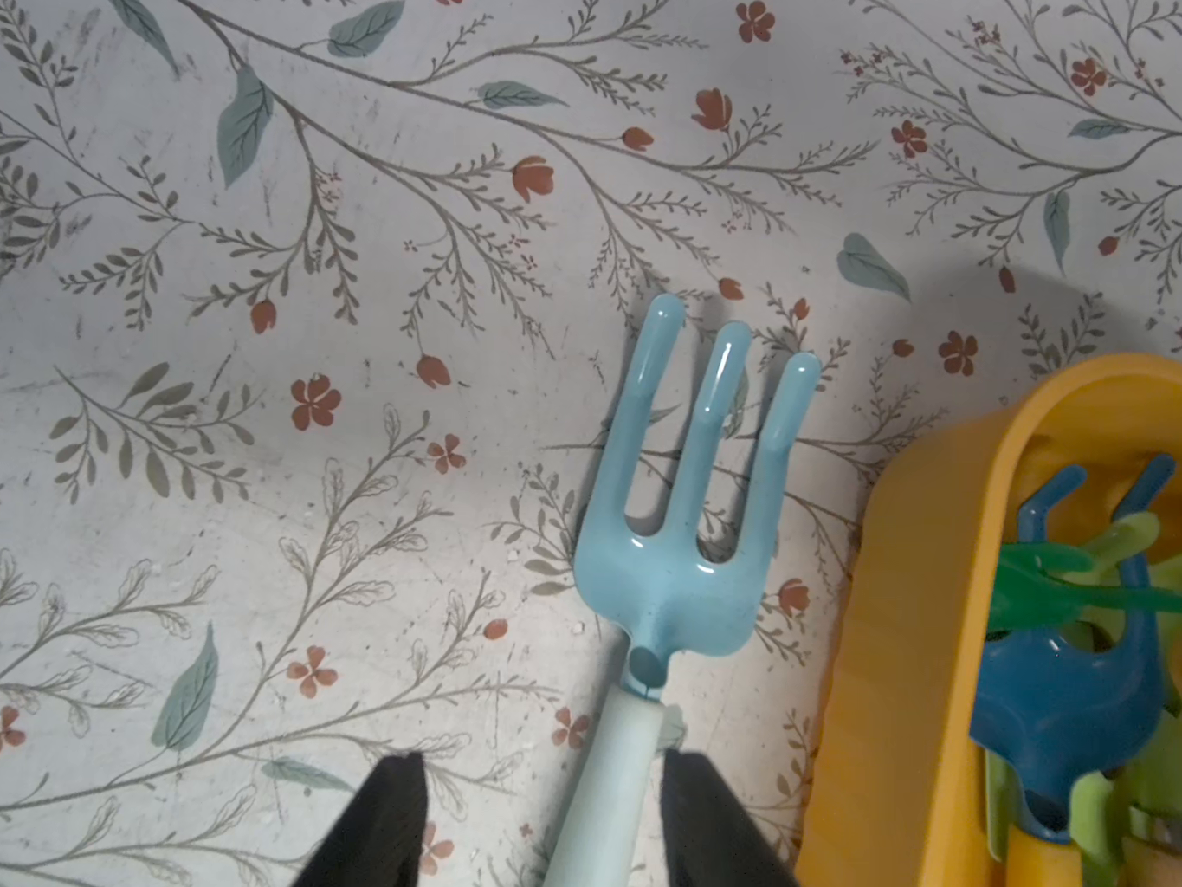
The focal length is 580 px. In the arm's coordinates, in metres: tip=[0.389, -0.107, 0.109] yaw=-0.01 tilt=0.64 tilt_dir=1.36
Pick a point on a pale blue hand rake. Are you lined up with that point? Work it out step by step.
Pale blue hand rake: at (683, 599)
Spot straight below the gripper: (492, 668)
Offset right in the picture ~ 0.061 m
Offset up in the picture ~ 0.021 m
Picture right, in the arm's axes = (cos(yaw), sin(yaw)) = (cos(-0.01), sin(-0.01)) = (1.000, -0.010)
Picture up, in the arm's axes = (-sin(yaw), cos(yaw)) = (0.010, 1.000)
Move = offset right * picture right + offset up * picture up = 0.061 * (1.000, -0.010) + 0.021 * (0.010, 1.000) = (0.061, 0.020) m
New position = tip + move = (0.389, -0.107) + (0.061, 0.020) = (0.450, -0.087) m
Length of the move = sqrt(0.061**2 + 0.020**2) = 0.064 m
Lined up (within 0.02 m)? 0.064 >= 0.02, so no
